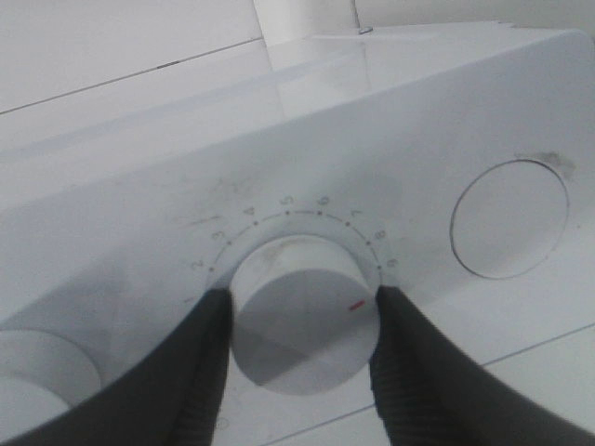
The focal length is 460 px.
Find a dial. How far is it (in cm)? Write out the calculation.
Pixel: (299, 327)
Edge pixels: (302, 234), (305, 394)
Apparent size = sqrt((305 - 302)^2 + (394 - 234)^2) = 160 px
Actual size ≈ 3.8 cm
Distance = focal length * actual size / apparent size = 460 * 3.8 / 160 = 10.9 cm
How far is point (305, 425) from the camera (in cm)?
14.9
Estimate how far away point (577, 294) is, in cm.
15.5
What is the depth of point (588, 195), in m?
0.14
